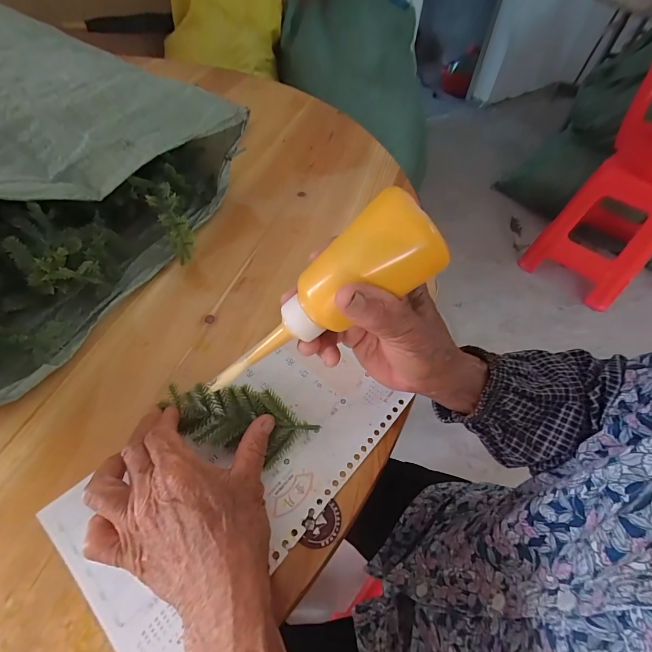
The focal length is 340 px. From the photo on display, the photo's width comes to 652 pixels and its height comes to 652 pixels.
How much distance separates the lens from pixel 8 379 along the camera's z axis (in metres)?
0.278

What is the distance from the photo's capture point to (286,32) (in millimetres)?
1153

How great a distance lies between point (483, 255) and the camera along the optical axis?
141.3 centimetres

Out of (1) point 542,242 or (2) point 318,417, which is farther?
(1) point 542,242

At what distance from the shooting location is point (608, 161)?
99.3cm

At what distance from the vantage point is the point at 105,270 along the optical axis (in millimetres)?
351

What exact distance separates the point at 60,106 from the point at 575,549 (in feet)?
1.898

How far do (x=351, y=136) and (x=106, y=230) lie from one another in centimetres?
38.7

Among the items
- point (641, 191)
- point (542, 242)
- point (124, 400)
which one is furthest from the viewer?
point (542, 242)

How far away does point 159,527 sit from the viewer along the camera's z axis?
19.6 cm

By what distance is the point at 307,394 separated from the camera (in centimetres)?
29.7

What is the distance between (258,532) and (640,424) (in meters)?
0.262

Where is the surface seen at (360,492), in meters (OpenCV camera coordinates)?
(0.025, 0.121, 0.251)

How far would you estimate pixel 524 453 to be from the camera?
27.9 centimetres

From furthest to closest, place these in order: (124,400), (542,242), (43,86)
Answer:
(542,242), (43,86), (124,400)

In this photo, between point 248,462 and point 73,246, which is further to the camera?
point 73,246

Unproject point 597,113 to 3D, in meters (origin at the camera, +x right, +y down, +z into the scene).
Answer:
(0.898, -0.703, 1.138)

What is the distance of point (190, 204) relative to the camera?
440 millimetres

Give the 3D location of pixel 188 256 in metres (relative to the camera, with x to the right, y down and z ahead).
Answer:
(-0.146, -0.074, 0.366)

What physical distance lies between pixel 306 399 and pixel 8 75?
42.7 cm

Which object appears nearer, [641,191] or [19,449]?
[19,449]

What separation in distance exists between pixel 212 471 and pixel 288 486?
0.199ft

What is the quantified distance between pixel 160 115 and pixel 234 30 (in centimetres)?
83.2
